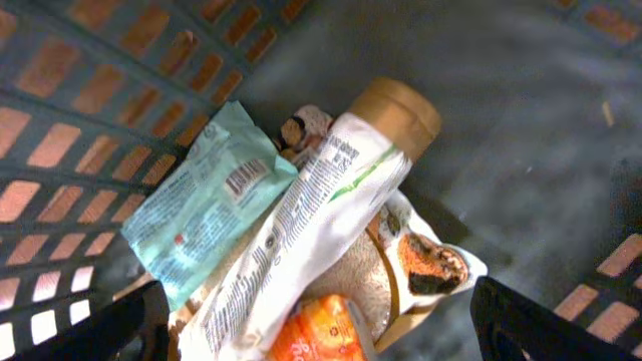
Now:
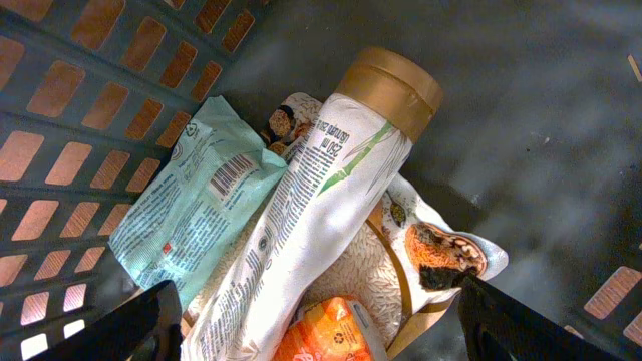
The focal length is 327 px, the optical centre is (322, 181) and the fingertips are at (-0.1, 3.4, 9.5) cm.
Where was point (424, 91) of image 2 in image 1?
[426, 119]
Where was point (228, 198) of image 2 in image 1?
[241, 198]
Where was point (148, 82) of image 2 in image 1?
[177, 86]
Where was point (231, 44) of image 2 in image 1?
[252, 56]
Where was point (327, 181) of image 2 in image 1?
[336, 192]
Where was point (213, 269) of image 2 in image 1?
[219, 261]
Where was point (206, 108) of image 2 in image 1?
[224, 112]
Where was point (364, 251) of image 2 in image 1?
[361, 255]
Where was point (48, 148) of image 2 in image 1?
[83, 140]
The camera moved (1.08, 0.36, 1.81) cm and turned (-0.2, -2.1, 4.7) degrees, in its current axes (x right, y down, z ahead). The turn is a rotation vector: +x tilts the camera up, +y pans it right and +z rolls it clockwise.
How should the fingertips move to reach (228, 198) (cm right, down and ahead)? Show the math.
In image 1: (241, 198)
Lens distortion: small
Without the rotation = (241, 198) rotated by (0.2, 2.1, -4.7) degrees = (255, 203)
Shift in x = 255 - 228 = 27 px
Pixels from centre = 255 - 322 = -67 px
Depth = (focal length * move right - pixels from centre * move ahead) / shift = (327 * 1.08 - (-67) * 1.81) / 27 = (353.16 - (-121.27)) / 27 = 474.43 / 27 = 17.6 cm
Right of the camera = (x - centre x) * depth / focal length = (228 - 322) * 17.6 / 327 = -5.1 cm
Down from the camera = (y - centre y) * depth / focal length = (198 - 181) * 17.6 / 327 = 0.9 cm
From the fingertips = (right, down, depth) - fingertips = (-5.1, 0.9, 17.6) - (-0.1, 3.4, 9.5) = (-5.0, -2.5, 8.1) cm
Between the fingers? no
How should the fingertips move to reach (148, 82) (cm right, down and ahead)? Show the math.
In image 1: (177, 86)
Lens distortion: small
Without the rotation = (177, 86) rotated by (0.2, 2.1, -4.7) degrees = (184, 98)
Shift in x = 184 - 148 = 36 px
Pixels from centre = 184 - 322 = -138 px
Depth = (focal length * move right - pixels from centre * move ahead) / shift = (327 * 1.08 - (-138) * 1.81) / 36 = (353.16 - (-249.78)) / 36 = 602.94 / 36 = 16.7 cm
Right of the camera = (x - centre x) * depth / focal length = (148 - 322) * 16.7 / 327 = -8.9 cm
Down from the camera = (y - centre y) * depth / focal length = (82 - 181) * 16.7 / 327 = -5.1 cm
From the fingertips = (right, down, depth) - fingertips = (-8.9, -5.1, 16.7) - (-0.1, 3.4, 9.5) = (-8.8, -8.5, 7.2) cm
Between the fingers? no
